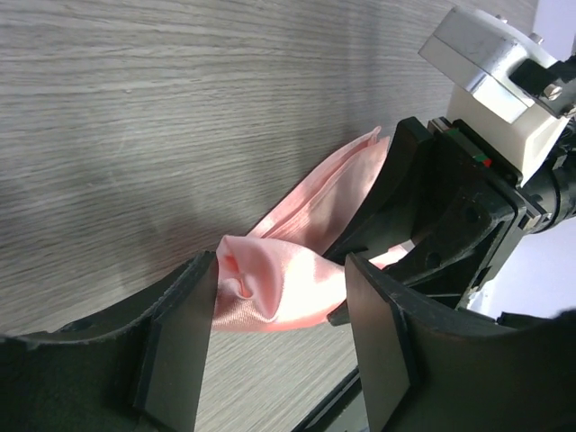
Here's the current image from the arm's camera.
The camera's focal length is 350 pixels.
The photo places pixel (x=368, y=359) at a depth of 0.109 m.
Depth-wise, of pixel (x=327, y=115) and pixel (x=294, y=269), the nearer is pixel (x=294, y=269).
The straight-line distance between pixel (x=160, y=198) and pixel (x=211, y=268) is 0.043 m.
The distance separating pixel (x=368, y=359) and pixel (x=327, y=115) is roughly 0.164 m.
